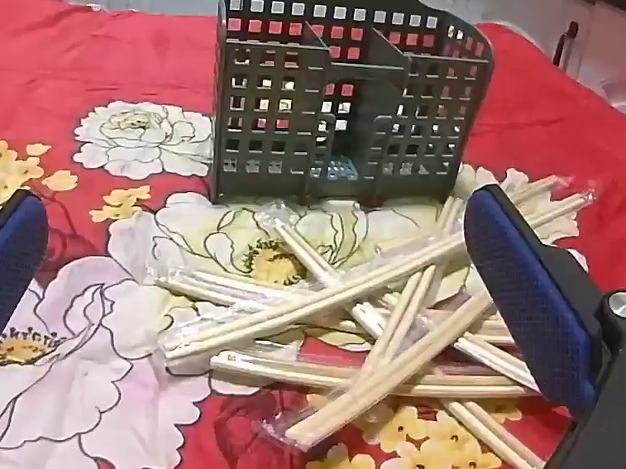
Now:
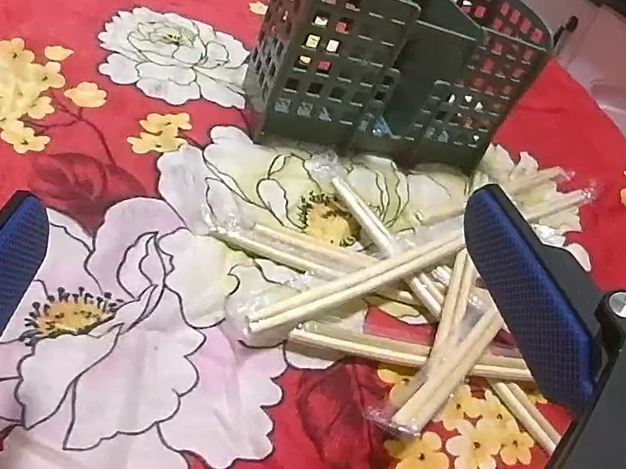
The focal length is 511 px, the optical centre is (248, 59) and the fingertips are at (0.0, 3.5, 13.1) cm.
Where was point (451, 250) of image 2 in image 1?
[398, 275]
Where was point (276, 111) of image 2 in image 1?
[225, 172]
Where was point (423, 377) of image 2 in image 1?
[342, 394]
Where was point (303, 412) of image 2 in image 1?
[221, 432]
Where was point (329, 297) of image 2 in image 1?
[252, 327]
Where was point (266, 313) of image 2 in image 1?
[184, 342]
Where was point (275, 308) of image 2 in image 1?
[195, 337]
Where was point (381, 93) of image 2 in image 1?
[324, 139]
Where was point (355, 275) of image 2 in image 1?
[282, 306]
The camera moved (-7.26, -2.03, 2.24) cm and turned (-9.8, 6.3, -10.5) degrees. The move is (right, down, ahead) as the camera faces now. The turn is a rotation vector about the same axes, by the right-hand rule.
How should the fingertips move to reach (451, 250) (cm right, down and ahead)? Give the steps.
Match in image 1: (398, 275)
Lens distortion: too large to triangulate
Estimated depth ≈ 23.2 cm
Right of the camera ≈ 10.3 cm
Down from the camera ≈ 9.7 cm
From the fingertips = (right, down, depth) - fingertips = (10.3, 9.7, 23.2) - (0.0, 3.5, 13.1) = (10.3, 6.2, 10.1) cm
Would the fingertips close on that exact spot? no
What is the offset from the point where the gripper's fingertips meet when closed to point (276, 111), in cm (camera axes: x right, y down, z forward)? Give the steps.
Match in image 1: (225, 172)
Lens distortion: small
With the camera's turn undone = (225, 172) rotated by (9.8, -6.3, 10.5) degrees = (157, 73)
Disparity in x = 157 - 276 = -119 px
Pixels from centre = 157 - 248 = -91 px
Depth = (focal length · move right - pixels from centre · move ahead) / disparity = (511 · (-7.26) - (-91) · 2.24) / (-119) = (-3709.86 - (-203.84)) / (-119) = -3506.02 / (-119) = 29.5 cm
Right of the camera = (x - centre x) · depth / focal length = (276 - 248) · 29.5 / 511 = 1.6 cm
Down from the camera = (y - centre y) · depth / focal length = (111 - 59) · 29.5 / 511 = 3.0 cm
From the fingertips = (right, down, depth) - fingertips = (1.6, 3.0, 29.5) - (0.0, 3.5, 13.1) = (1.6, -0.5, 16.4) cm
Would the fingertips close on that exact spot? no
